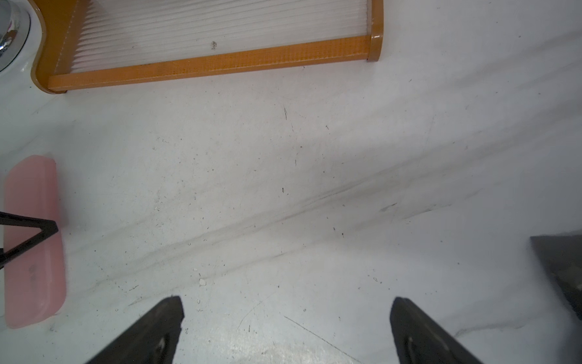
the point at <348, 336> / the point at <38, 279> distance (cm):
38.6
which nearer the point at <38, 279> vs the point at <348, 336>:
point at <348, 336>
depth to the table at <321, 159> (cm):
23.7
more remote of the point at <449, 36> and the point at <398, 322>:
point at <449, 36>
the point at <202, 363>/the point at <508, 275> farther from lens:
point at <202, 363>
